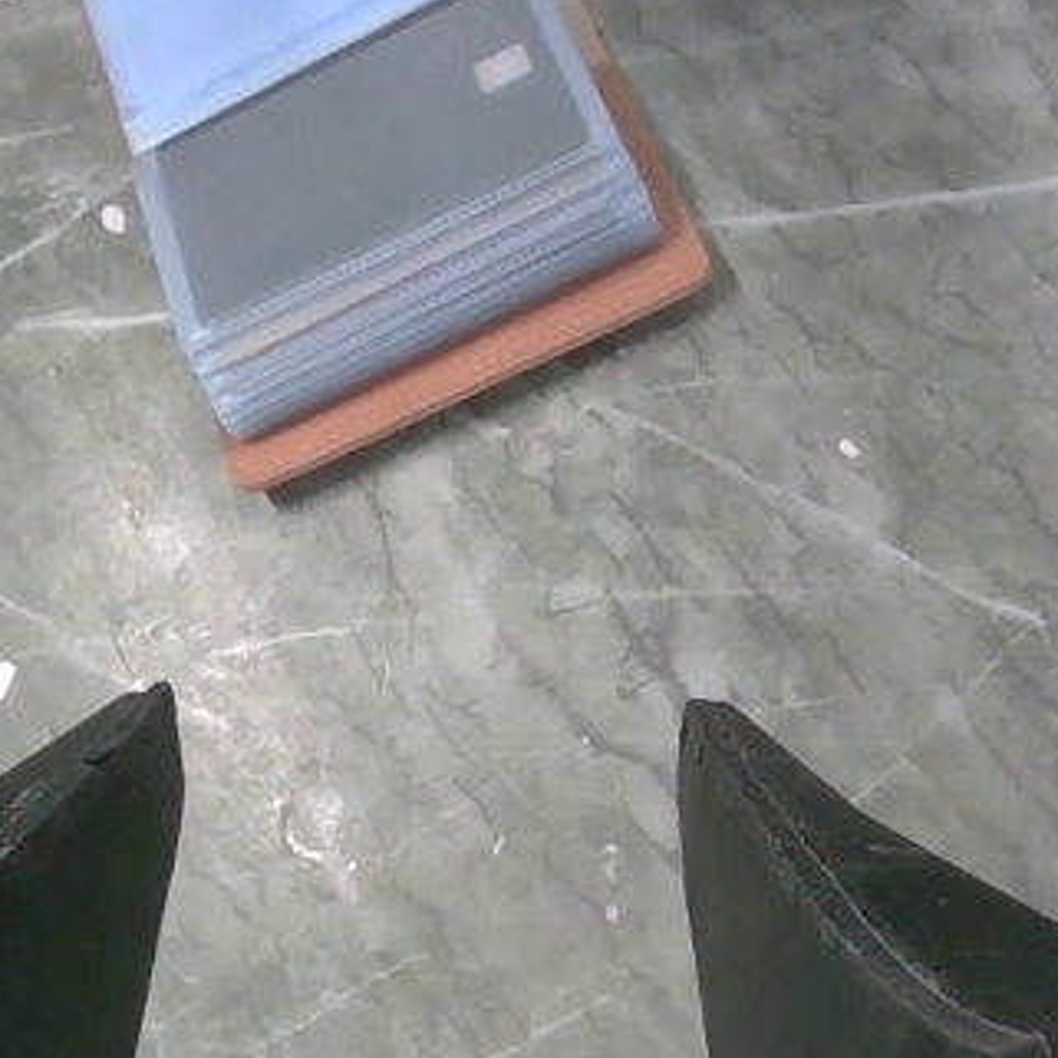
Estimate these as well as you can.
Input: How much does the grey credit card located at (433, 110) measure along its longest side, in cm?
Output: Estimated 8.5cm.
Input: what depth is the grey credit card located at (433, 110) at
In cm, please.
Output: 28.7cm.
